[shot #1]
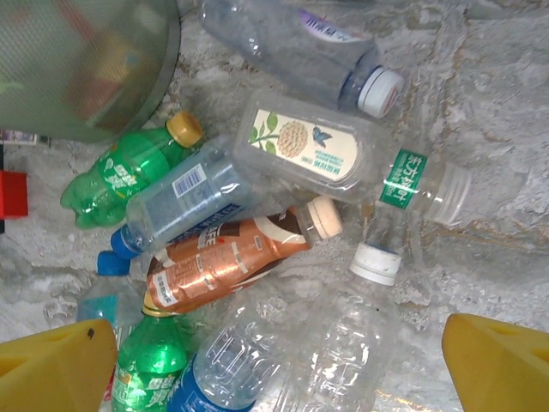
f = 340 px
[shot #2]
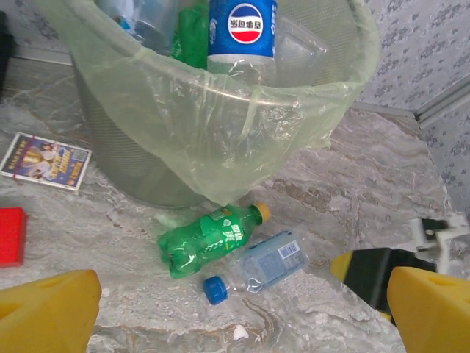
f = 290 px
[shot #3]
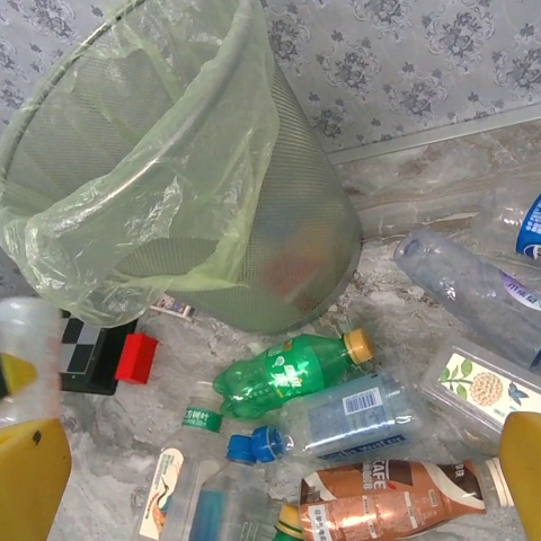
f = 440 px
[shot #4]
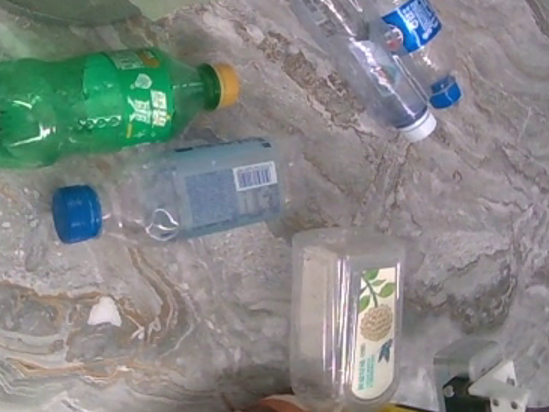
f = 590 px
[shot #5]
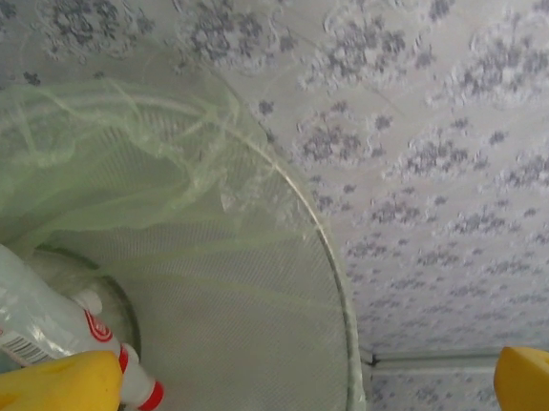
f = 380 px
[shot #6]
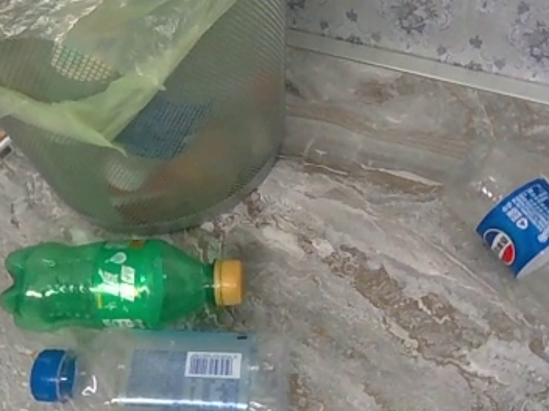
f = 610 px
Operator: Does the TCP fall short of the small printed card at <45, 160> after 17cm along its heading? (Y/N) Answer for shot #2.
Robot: Y
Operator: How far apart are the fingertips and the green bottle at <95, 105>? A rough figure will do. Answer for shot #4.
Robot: Approximately 26cm
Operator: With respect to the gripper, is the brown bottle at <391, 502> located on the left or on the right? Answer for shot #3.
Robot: Right
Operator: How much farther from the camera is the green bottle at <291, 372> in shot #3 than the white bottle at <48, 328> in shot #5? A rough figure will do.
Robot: 16cm
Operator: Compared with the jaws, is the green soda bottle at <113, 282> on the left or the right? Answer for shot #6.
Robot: Left
